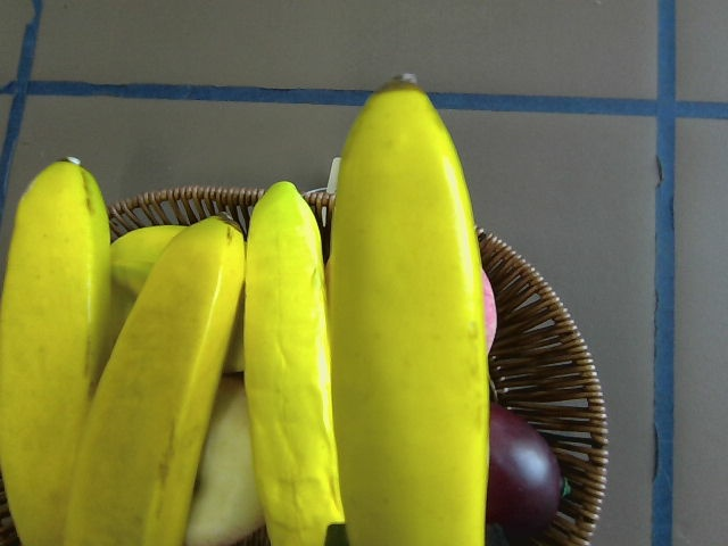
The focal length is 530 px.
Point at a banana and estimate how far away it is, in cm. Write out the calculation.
Position in the image: (405, 283)
Edges: (329, 316), (482, 309)
Apparent span = sqrt((482 - 329)^2 + (316 - 309)^2) = 153 px
True span: about 3.0 cm
Distance = focal length * true span / apparent span = 530 * 3.0 / 153 = 10.4 cm
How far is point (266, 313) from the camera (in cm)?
20.5
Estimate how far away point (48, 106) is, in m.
0.339
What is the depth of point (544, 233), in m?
0.298
